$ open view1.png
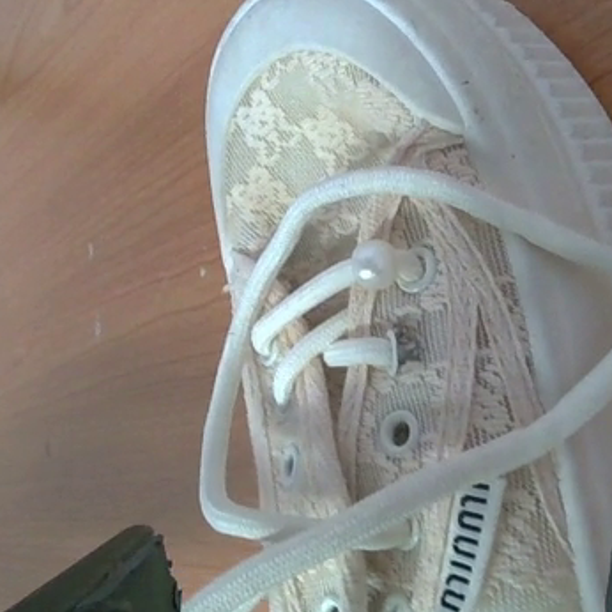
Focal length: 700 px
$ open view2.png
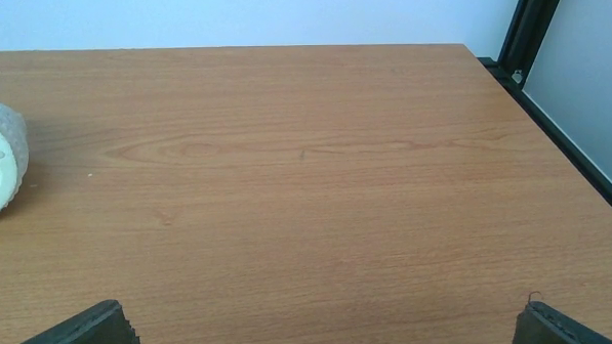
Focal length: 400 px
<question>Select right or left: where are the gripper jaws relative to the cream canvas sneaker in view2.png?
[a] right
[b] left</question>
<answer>a</answer>
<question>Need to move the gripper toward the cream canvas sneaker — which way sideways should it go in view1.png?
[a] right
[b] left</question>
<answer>a</answer>
